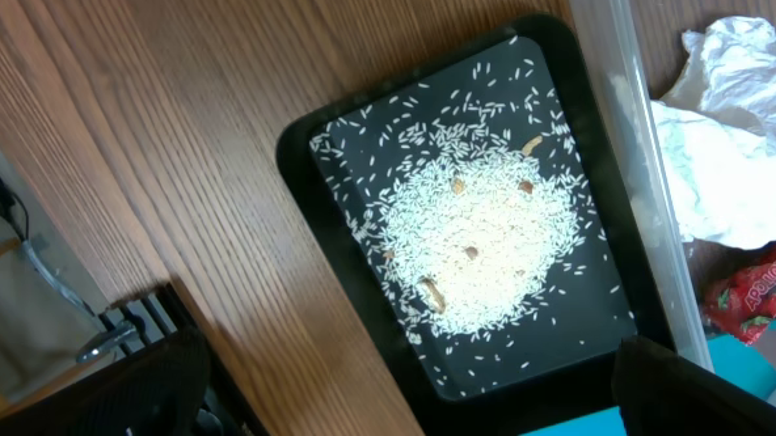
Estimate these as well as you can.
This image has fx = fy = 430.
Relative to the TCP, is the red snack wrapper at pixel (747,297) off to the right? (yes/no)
yes
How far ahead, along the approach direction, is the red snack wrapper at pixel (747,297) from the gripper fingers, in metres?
0.152 meters
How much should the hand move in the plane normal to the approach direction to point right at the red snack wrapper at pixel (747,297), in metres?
0.220 meters to the right and 0.111 meters down
